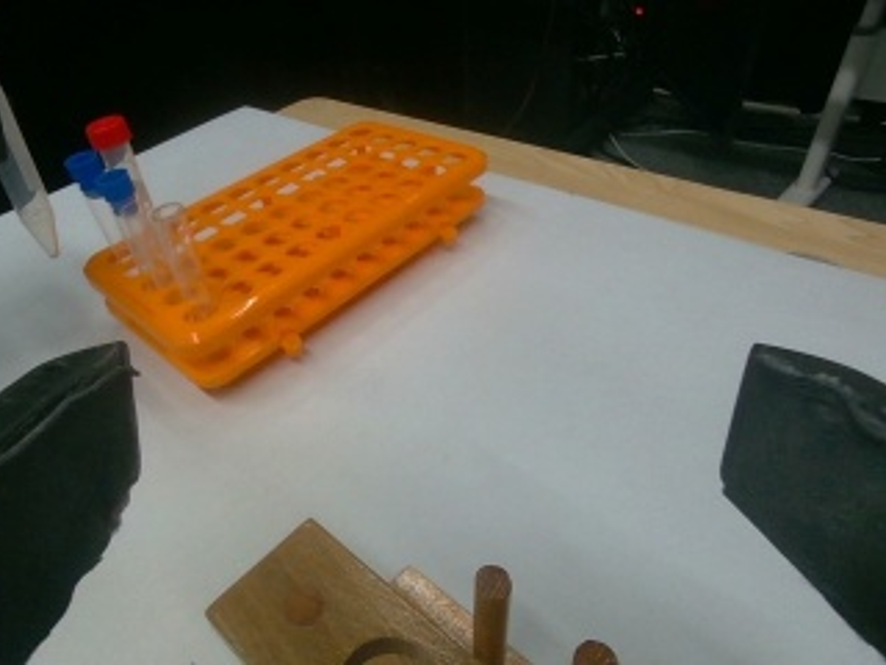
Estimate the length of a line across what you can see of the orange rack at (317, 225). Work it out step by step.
Real span ~ 24.2 cm
Edge pixels: (137, 333), (486, 158)
Span in the image = sqrt((486 - 137)**2 + (333 - 158)**2) = 390 px
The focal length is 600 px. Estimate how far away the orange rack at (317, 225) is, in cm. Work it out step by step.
Distance from the camera = focal length * real span / span in the image = 600 * 24.2 / 390 = 37.2 cm
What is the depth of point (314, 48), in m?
1.607
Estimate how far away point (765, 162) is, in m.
1.672
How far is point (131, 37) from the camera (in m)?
1.162
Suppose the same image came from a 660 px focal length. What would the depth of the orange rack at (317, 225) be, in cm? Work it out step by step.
Distance from the camera = focal length * real span / span in the image = 660 * 24.2 / 390 = 41.0 cm
